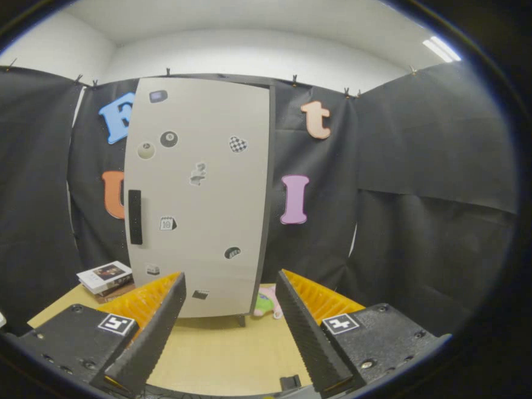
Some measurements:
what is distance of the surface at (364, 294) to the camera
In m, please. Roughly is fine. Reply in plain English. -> From the viewpoint of this photo, the surface at (364, 294) is 1.08 meters away.
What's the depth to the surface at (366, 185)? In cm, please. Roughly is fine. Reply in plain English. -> The range from the camera to the surface at (366, 185) is 117 centimeters.
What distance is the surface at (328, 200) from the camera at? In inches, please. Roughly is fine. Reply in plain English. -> In camera coordinates, the surface at (328, 200) has a depth of 47 inches.
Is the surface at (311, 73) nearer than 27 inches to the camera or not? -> no
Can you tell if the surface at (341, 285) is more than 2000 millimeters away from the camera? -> no
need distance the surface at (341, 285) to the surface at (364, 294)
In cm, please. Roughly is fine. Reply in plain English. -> Measured in 3D, the distance from the surface at (341, 285) to the surface at (364, 294) is 24 centimeters.
